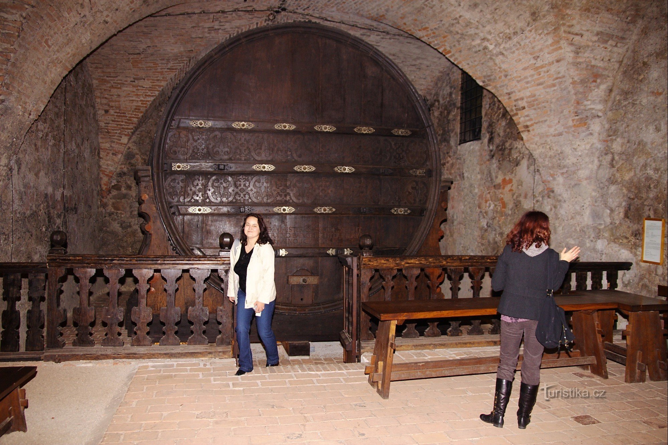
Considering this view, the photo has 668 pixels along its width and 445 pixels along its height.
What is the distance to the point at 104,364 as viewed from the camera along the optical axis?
3.54 meters

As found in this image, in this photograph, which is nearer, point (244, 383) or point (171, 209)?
point (244, 383)

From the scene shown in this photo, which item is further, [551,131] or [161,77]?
[161,77]

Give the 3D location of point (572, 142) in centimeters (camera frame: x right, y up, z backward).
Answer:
(243, 81, -488)

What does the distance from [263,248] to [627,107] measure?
360 centimetres

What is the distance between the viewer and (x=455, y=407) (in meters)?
2.94

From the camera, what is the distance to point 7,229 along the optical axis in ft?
14.2

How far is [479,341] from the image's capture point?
13.5 feet

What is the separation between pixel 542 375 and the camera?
358 centimetres

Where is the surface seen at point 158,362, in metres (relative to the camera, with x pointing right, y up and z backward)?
(-1.32, -1.05, -3.60)

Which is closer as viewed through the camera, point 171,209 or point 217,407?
point 217,407

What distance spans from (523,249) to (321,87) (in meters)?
2.55

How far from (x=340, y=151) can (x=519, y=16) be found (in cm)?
216

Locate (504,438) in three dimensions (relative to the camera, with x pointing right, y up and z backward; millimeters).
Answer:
(916, -1159, -2566)

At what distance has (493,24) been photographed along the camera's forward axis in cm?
484

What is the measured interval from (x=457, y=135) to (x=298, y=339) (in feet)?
13.1

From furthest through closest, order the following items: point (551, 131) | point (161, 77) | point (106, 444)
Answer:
point (161, 77), point (551, 131), point (106, 444)

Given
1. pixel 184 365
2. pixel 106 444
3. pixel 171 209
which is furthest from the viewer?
pixel 171 209

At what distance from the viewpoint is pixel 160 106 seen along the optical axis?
23.3ft

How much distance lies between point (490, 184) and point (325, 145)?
2.67 m

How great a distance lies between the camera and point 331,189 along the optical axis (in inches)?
176

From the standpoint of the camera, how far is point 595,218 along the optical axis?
476 centimetres

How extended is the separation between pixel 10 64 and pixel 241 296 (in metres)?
2.57
